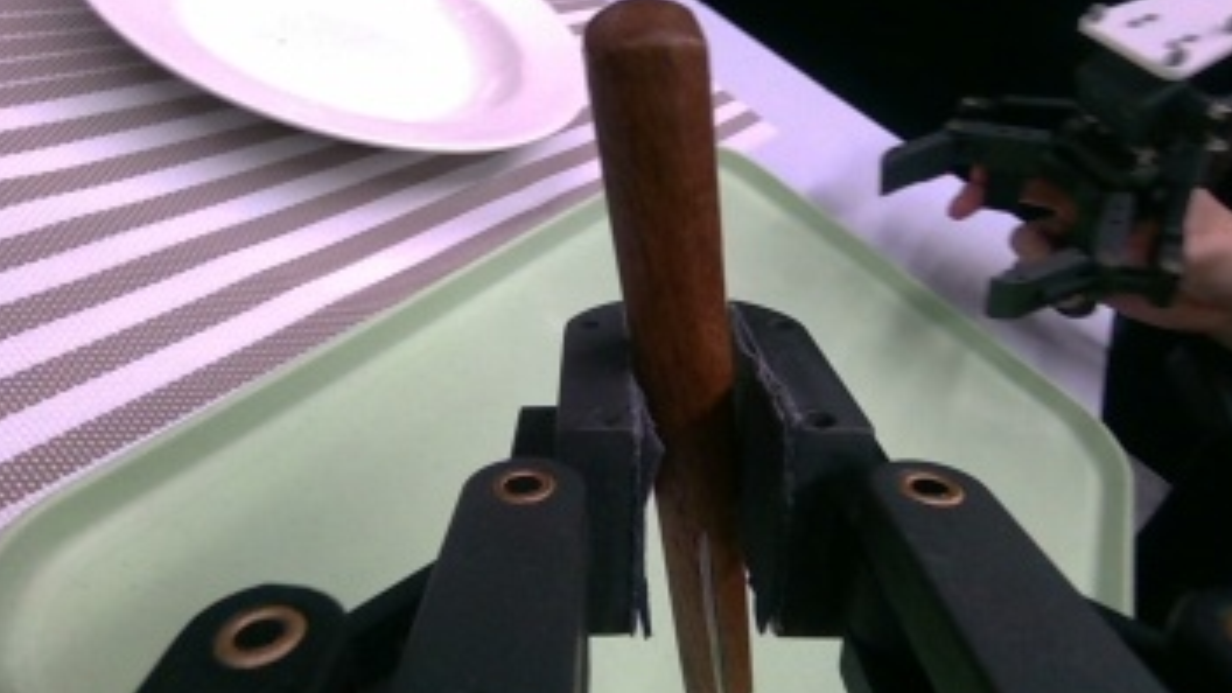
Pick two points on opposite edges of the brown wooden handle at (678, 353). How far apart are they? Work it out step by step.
Physical size ≈ 1.1 cm
Edge pixels: (636, 358), (730, 348)
Apparent size = √((730 - 636)² + (358 - 348)²) = 95 px
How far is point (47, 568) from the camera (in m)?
0.167
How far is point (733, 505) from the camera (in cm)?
9.5
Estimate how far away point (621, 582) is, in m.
0.080
